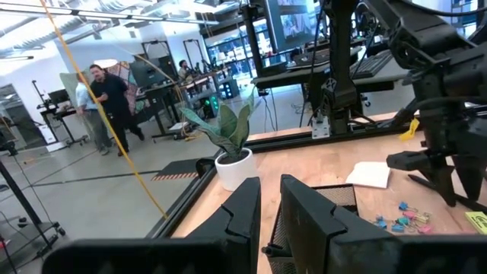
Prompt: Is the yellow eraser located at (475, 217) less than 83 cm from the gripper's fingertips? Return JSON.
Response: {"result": true}

